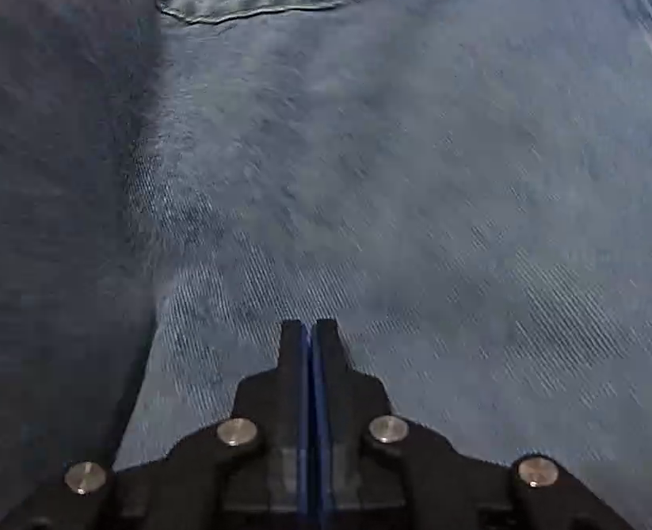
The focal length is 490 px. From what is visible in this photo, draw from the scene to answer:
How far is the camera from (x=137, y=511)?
6.3cm

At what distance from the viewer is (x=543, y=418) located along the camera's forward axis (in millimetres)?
93

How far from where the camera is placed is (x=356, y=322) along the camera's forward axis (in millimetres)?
116

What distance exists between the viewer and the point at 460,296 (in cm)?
11.0

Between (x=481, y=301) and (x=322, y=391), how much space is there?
0.043m

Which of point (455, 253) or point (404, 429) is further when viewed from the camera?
point (455, 253)

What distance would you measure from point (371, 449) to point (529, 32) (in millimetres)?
143

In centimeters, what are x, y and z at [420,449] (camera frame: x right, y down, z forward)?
(1.5, 3.0, 7.4)

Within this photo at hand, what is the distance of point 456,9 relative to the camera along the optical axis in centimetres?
15.7

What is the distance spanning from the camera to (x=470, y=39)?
0.148 meters

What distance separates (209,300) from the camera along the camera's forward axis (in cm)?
12.8

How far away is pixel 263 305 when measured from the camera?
124 mm

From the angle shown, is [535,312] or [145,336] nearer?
[535,312]

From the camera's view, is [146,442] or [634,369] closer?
[634,369]

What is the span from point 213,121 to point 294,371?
98mm

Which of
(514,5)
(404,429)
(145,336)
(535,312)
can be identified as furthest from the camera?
(514,5)

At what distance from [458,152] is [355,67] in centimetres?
5.2

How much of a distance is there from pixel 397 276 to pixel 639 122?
3.31 inches

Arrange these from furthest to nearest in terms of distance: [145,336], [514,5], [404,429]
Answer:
[514,5] → [145,336] → [404,429]

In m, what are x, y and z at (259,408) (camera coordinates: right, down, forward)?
(-0.012, 0.027, 0.088)

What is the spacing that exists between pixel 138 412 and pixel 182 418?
0.048ft

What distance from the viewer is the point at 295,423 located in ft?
0.273

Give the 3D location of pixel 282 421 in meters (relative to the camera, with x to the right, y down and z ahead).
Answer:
(-0.008, 0.028, 0.084)
